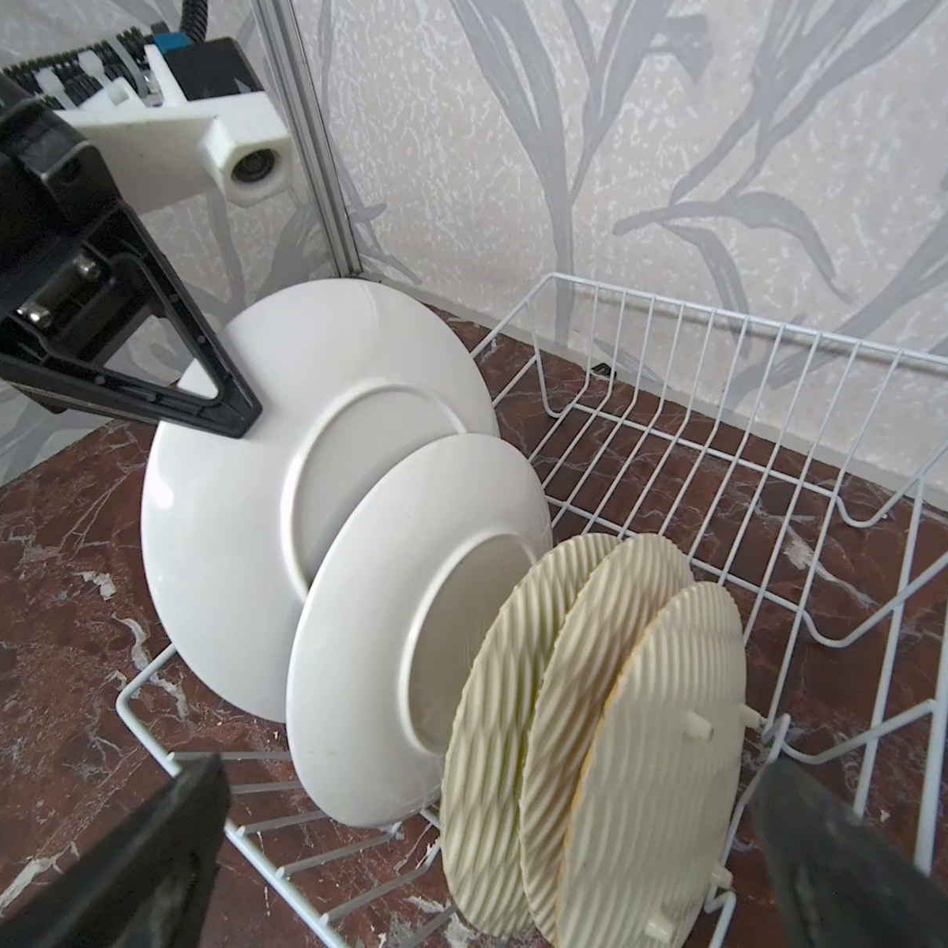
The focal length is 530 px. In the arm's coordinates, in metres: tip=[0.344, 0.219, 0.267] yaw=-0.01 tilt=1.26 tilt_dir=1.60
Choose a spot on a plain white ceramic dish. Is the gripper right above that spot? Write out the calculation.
Plain white ceramic dish: pixel (358, 370)
Spot straight below the gripper: (527, 911)
Offset right in the image ≈ -0.062 m
Offset up in the image ≈ 0.163 m
Image right, in the arm's axes = (cos(yaw), sin(yaw)) = (cos(-0.01), sin(-0.01)) = (1.000, -0.010)
Image up, in the arm's axes = (-sin(yaw), cos(yaw)) = (0.010, 1.000)
Move = offset right × image right + offset up × image up = -0.062 × (1.000, -0.010) + 0.163 × (0.010, 1.000) = (-0.060, 0.164) m
New position = tip + move = (0.344, 0.219) + (-0.060, 0.164) = (0.284, 0.383) m
Distance to move = √((-0.060)² + 0.164²) = 0.175 m
Lined up (within 0.02 m)? 0.175 ≥ 0.02, so no
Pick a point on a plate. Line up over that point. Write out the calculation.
Plate: pixel (642, 574)
Spot straight below the gripper: (527, 911)
Offset right in the image ≈ 0.059 m
Offset up in the image ≈ 0.116 m
Image right, in the arm's axes = (cos(yaw), sin(yaw)) = (cos(-0.01), sin(-0.01)) = (1.000, -0.010)
Image up, in the arm's axes = (-sin(yaw), cos(yaw)) = (0.010, 1.000)
Move = offset right × image right + offset up × image up = 0.059 × (1.000, -0.010) + 0.116 × (0.010, 1.000) = (0.060, 0.115) m
New position = tip + move = (0.344, 0.219) + (0.060, 0.115) = (0.404, 0.334) m
Distance to move = √(0.060² + 0.115²) = 0.130 m
Lined up before the move (within 0.02 m)? 0.130 ≥ 0.02, so no
